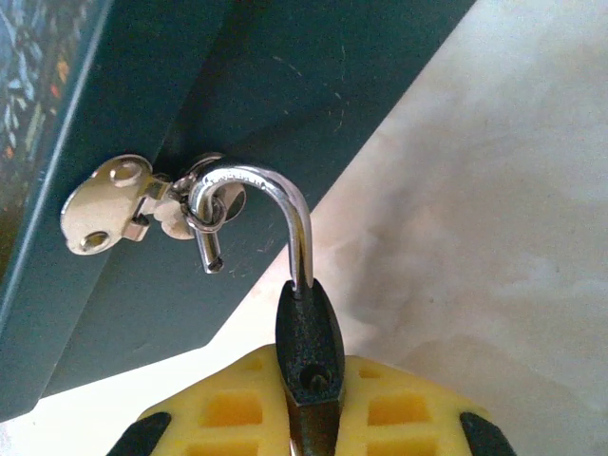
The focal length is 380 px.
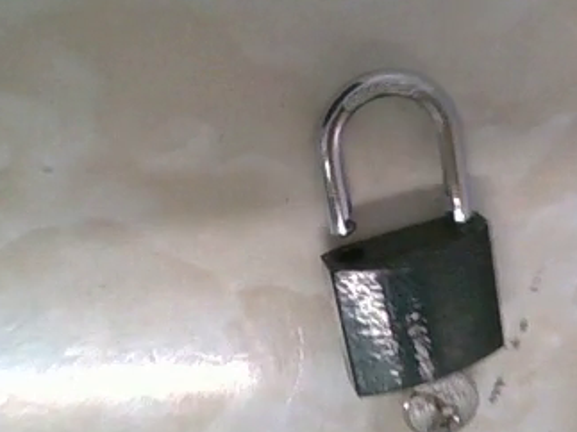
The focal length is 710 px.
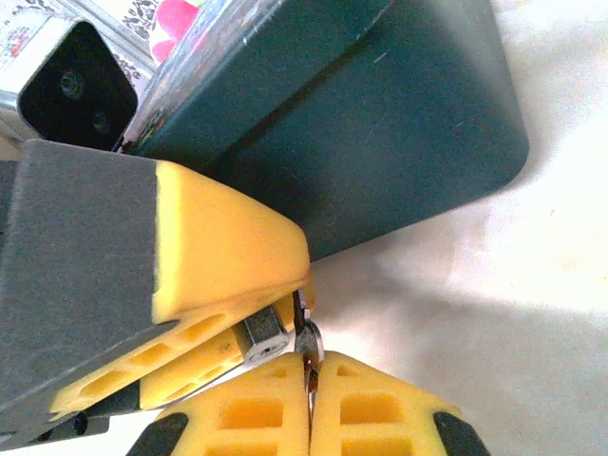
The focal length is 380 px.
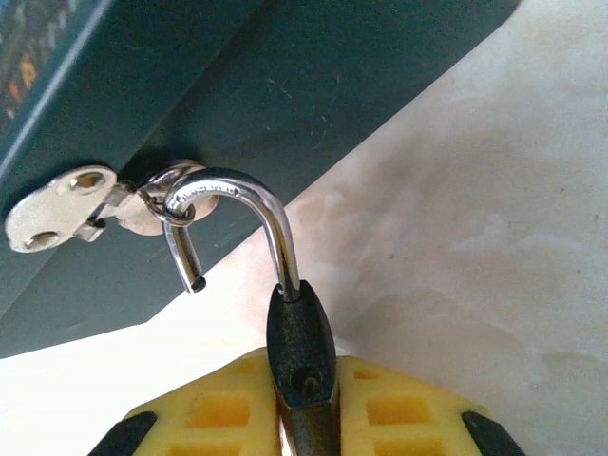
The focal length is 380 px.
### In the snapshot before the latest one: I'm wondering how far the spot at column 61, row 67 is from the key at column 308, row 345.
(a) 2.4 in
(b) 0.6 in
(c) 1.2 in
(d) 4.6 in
d

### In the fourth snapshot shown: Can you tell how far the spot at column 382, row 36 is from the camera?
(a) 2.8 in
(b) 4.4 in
a

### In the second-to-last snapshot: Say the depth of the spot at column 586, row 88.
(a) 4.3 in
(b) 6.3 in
a

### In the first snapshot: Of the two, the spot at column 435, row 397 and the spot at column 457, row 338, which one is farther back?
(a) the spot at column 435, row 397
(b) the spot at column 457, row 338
b

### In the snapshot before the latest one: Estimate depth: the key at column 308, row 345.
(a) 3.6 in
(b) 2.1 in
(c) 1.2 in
a

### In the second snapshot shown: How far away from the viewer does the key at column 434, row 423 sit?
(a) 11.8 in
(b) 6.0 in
b

